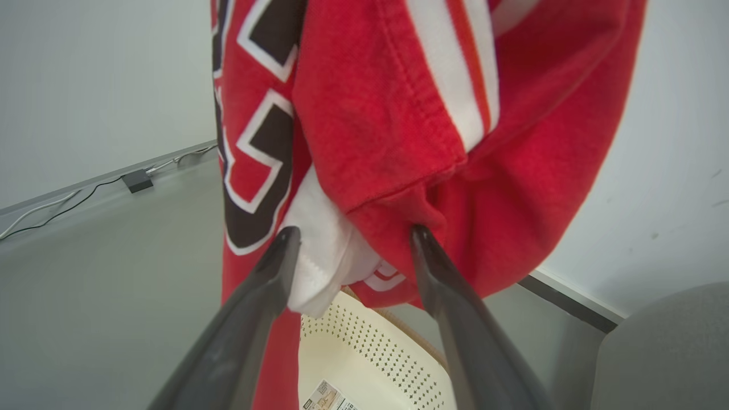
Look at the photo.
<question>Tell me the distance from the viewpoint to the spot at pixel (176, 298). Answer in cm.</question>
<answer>55.7 cm</answer>
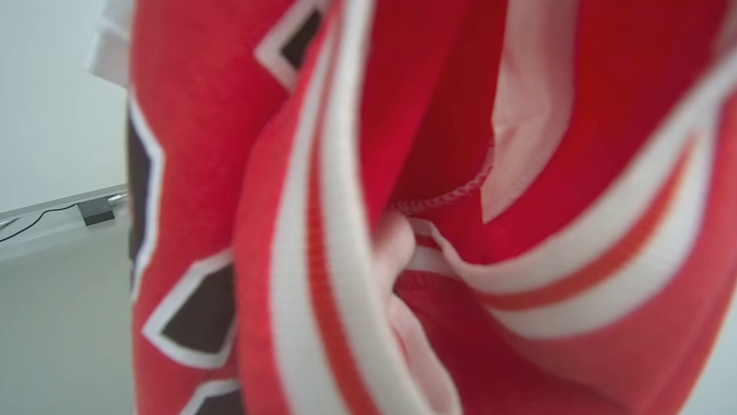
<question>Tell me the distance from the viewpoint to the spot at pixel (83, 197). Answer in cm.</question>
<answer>72.5 cm</answer>
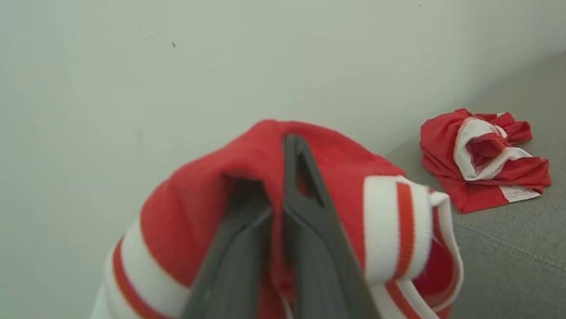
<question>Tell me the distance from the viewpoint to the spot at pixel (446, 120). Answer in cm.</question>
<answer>55.9 cm</answer>
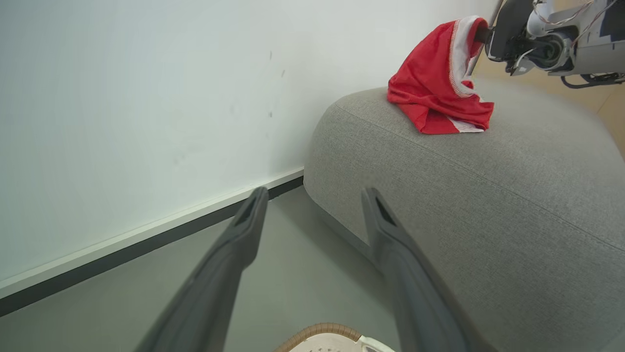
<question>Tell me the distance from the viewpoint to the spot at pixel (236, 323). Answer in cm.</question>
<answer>40.8 cm</answer>
